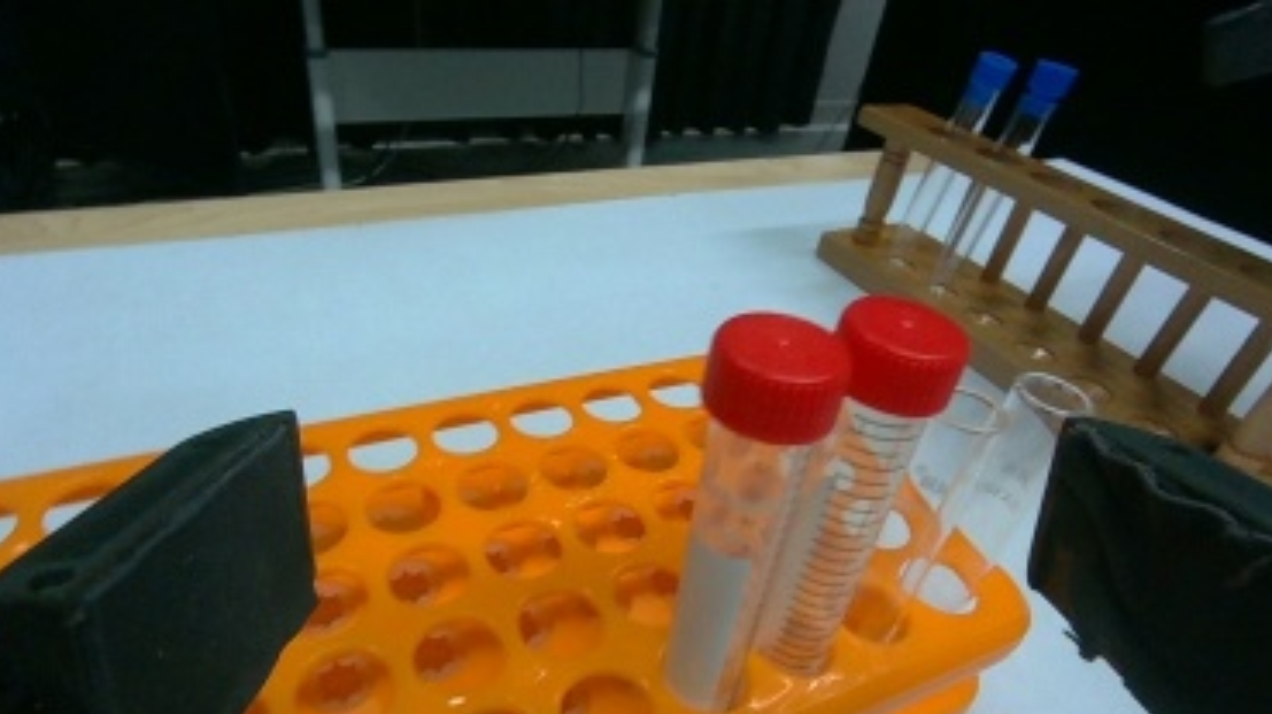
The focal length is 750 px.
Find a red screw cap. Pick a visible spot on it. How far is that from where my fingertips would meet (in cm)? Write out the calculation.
Where the fingertips would meet: pixel (663, 465), depth: about 11.4 cm
Red screw cap: pixel (773, 384), depth: about 10.2 cm
Ahead = object depth - fingertip depth = 10.2 - 11.4 = -1.2 cm
Right of the fingertips: about 1.4 cm
Down from the fingertips: about -1.2 cm
Straight-line distance = sqrt(ahead^2 + right^2 + down^2) = sqrt((-1.2)^2 + 1.4^2 + (-1.2)^2) = 2.2 cm
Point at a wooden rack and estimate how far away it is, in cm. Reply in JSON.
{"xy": [1028, 336], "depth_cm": 35.6}
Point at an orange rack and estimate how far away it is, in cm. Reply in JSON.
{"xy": [463, 705], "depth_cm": 14.2}
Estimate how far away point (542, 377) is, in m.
0.31
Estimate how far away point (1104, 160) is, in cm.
109.9
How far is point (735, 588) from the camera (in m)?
0.13
